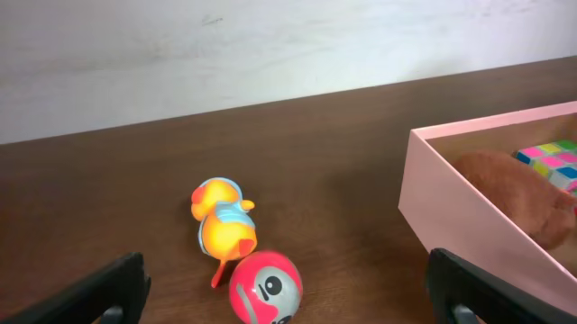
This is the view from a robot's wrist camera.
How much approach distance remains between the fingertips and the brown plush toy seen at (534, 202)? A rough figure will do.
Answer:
12 cm
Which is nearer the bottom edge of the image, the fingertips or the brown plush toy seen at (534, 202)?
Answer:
the fingertips
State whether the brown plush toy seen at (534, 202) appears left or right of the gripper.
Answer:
right
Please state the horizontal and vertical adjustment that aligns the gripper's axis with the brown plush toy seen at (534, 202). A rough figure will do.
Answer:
right 19 cm, then down 5 cm
